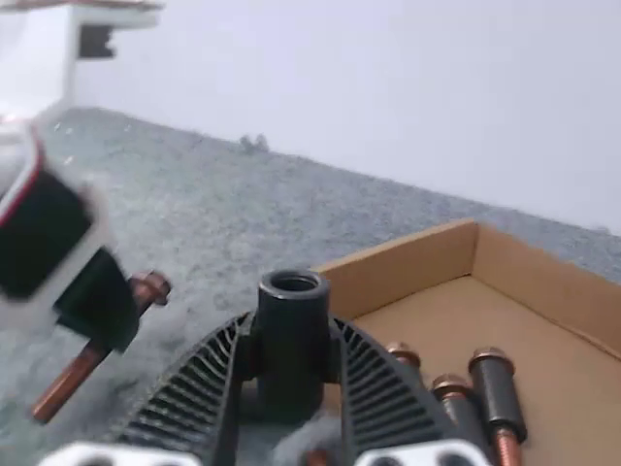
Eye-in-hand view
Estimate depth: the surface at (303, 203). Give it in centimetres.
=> About 38.9 centimetres.
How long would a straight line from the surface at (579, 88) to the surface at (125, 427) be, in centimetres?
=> About 38.5 centimetres.
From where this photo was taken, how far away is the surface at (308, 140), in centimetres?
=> About 48.8 centimetres.
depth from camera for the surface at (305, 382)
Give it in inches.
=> About 4.8 inches.
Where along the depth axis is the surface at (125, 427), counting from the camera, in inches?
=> About 3.1 inches.
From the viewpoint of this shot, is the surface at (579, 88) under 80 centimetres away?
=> Yes.
